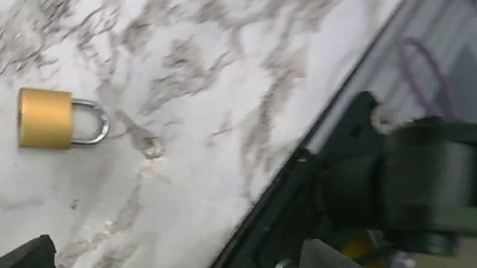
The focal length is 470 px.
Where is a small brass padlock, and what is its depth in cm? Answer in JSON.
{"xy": [46, 111], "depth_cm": 28.9}
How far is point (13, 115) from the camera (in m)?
0.29
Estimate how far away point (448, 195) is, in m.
0.28
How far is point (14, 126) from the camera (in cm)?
29.4
